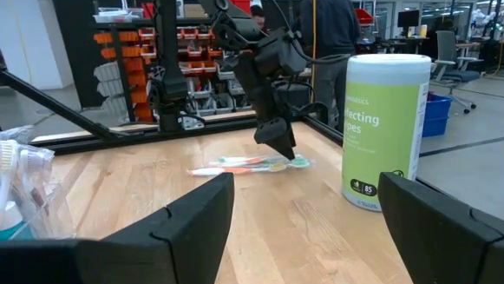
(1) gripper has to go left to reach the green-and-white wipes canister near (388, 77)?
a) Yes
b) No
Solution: b
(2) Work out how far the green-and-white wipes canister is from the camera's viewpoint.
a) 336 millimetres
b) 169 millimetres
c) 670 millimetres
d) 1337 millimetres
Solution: a
